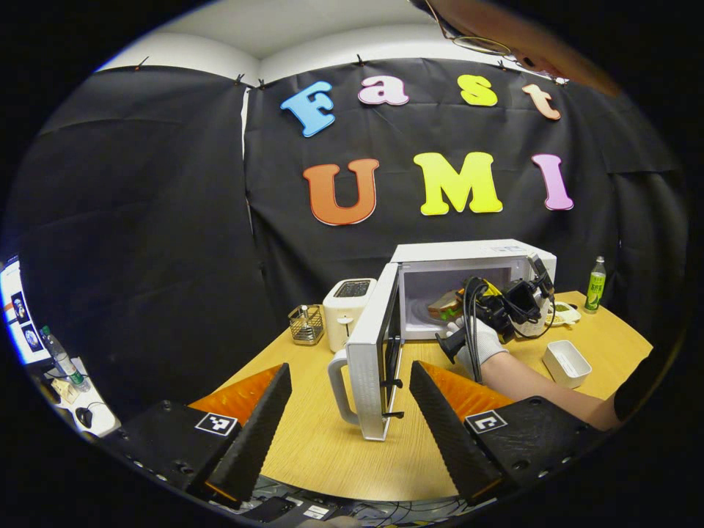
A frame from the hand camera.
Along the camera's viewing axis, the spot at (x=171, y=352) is 58.8cm out.
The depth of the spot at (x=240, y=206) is 84.9cm.
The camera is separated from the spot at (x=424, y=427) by 27.7cm.
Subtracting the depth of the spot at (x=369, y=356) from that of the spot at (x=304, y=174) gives 66.1cm.
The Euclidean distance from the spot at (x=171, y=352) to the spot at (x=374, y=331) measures 80.1cm.
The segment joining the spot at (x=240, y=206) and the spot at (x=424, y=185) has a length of 73.7cm.
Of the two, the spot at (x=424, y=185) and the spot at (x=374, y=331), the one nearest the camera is the spot at (x=374, y=331).
